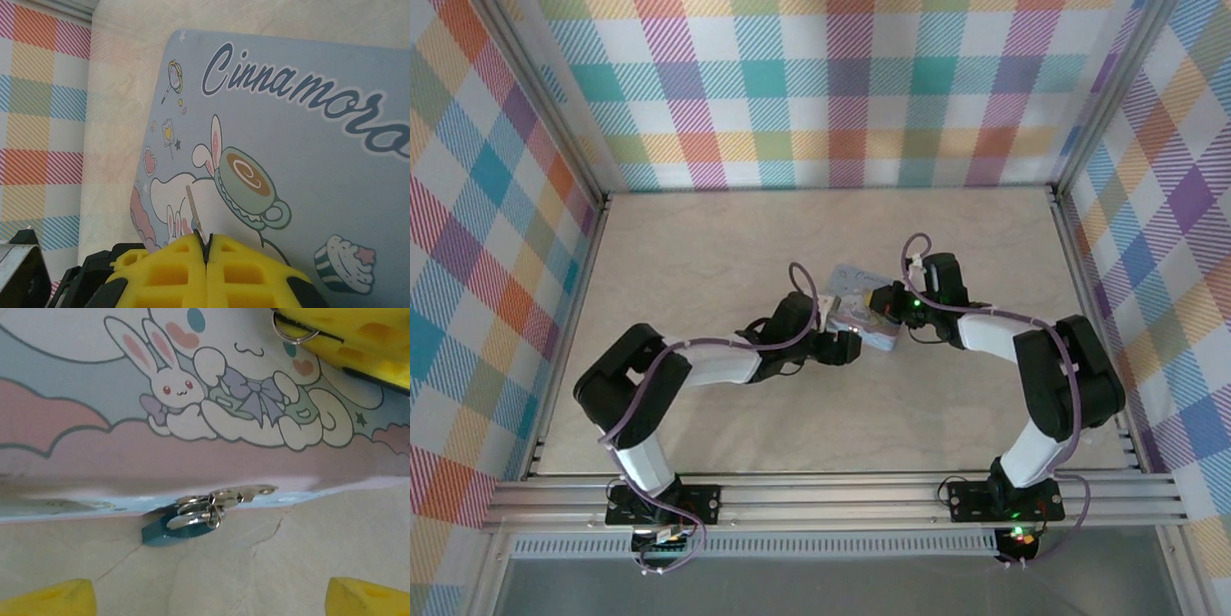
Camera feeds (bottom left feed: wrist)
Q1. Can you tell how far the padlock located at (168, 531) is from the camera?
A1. 117 millimetres

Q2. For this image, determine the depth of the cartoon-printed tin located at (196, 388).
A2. 79 millimetres

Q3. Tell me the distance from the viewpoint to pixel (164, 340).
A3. 78 millimetres

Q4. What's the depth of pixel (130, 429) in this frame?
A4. 67 millimetres

